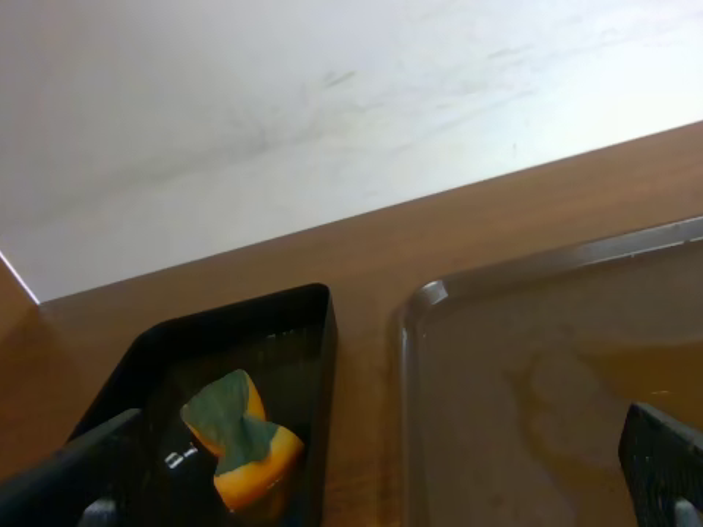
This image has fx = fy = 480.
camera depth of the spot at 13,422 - 47.3 centimeters
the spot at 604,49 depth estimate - 52.1 centimeters
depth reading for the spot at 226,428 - 32.2 centimeters
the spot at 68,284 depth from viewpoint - 72.0 centimeters
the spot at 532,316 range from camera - 35.6 centimeters
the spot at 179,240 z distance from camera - 67.6 centimeters
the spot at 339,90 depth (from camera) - 56.5 centimeters
